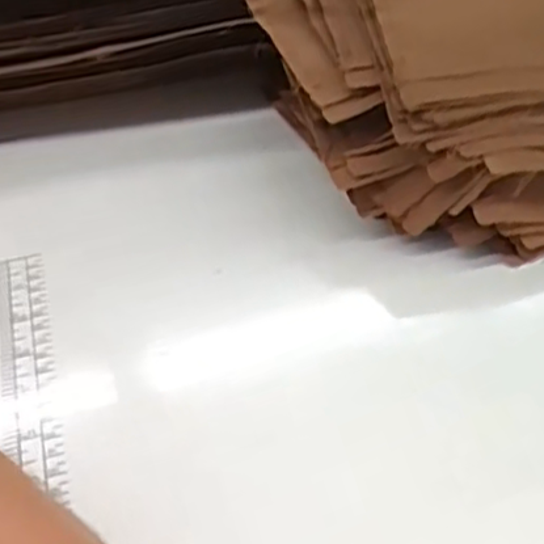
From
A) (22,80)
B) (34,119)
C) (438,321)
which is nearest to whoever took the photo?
(438,321)

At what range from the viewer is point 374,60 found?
1.384ft

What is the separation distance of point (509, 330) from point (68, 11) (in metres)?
0.343

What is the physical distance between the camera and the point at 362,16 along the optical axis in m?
0.436

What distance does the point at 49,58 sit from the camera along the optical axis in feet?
1.781

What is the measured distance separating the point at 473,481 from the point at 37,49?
38.1cm

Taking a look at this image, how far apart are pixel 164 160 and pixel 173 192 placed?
0.126 ft

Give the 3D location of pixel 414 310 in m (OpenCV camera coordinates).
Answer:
(0.070, 0.019, 0.394)

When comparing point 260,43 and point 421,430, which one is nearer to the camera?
point 421,430

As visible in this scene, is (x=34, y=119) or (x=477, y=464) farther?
(x=34, y=119)

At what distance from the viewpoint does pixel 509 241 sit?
0.409 meters

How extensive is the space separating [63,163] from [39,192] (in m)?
0.044

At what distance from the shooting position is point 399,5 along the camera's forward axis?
426 millimetres

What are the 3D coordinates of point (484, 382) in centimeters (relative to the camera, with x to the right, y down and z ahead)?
(11.0, 5.7, 41.4)

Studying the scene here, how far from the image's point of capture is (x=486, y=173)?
0.400 m

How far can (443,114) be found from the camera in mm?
402

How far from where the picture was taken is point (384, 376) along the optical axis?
1.359 ft

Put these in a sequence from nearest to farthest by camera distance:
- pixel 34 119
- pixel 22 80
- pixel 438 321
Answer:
pixel 438 321 < pixel 22 80 < pixel 34 119

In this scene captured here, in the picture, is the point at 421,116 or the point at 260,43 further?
the point at 260,43

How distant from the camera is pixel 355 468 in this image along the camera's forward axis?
0.438 m

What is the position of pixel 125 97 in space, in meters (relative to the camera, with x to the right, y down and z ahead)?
(-0.102, -0.122, 0.584)

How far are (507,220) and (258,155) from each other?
17.1 centimetres

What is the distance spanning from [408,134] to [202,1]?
0.218 m
